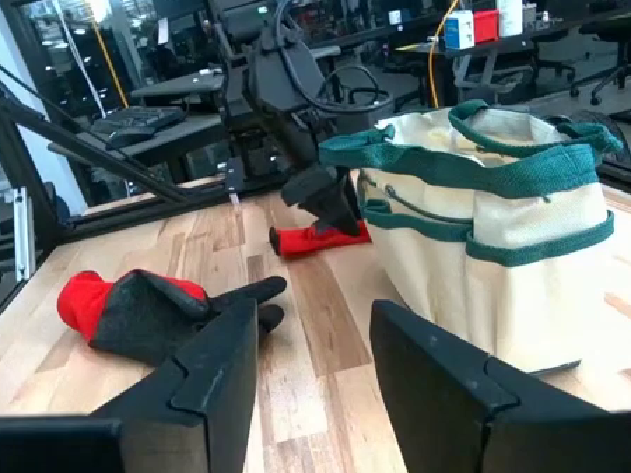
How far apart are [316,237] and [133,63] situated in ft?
9.424

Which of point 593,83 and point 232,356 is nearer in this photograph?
point 232,356

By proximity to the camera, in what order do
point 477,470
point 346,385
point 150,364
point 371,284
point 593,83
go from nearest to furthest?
1. point 477,470
2. point 346,385
3. point 150,364
4. point 371,284
5. point 593,83

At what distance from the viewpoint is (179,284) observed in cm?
41.3

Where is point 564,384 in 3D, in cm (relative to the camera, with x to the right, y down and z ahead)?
(15.3, 9.1, 29.1)

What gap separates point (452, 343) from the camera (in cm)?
8.3

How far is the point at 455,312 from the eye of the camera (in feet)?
0.943

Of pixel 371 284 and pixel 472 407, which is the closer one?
pixel 472 407

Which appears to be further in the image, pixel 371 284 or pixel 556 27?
pixel 556 27

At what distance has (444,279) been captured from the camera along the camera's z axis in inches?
11.13

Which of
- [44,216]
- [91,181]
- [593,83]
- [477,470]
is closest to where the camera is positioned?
[477,470]

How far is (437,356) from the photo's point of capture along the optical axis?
0.077 metres

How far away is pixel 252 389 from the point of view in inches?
3.70

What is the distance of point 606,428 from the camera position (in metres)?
0.043

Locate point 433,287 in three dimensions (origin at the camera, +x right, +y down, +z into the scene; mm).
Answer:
(74, 33, 295)

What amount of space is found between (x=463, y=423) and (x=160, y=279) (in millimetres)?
391

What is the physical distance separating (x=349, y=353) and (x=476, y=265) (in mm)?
133

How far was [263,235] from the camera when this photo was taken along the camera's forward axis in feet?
1.905

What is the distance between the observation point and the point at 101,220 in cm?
72.1

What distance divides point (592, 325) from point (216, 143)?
0.981m

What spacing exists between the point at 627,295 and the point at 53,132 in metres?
0.713

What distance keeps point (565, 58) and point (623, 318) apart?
4.008 m

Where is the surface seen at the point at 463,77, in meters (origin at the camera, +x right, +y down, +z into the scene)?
(0.789, -0.852, 2.505)
